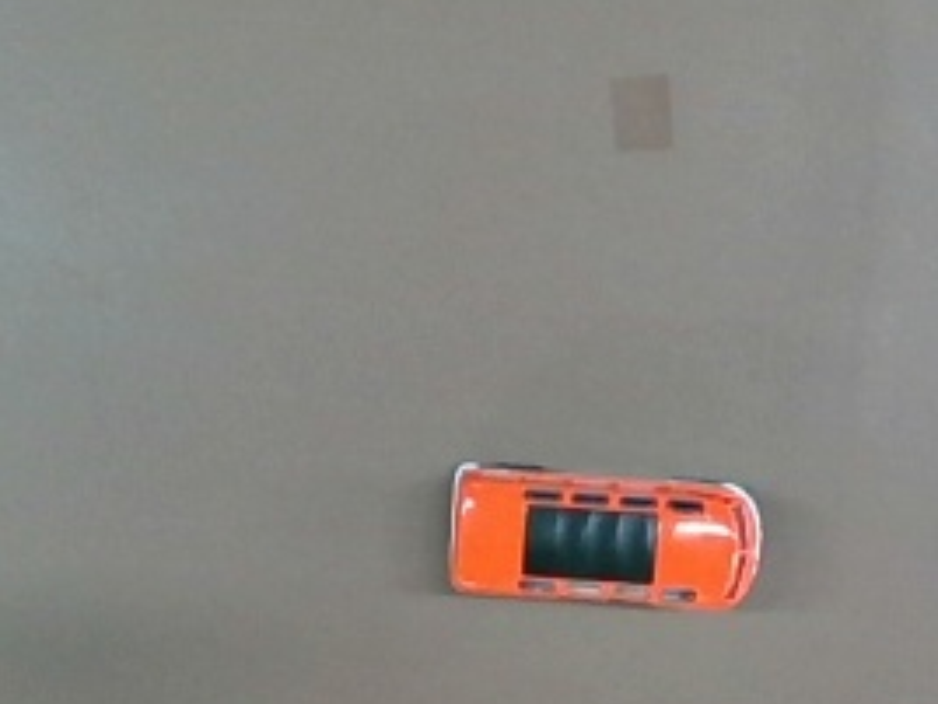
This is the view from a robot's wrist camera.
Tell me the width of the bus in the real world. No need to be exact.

5 cm

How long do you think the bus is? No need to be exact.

12 cm

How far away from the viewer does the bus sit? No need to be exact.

51 cm

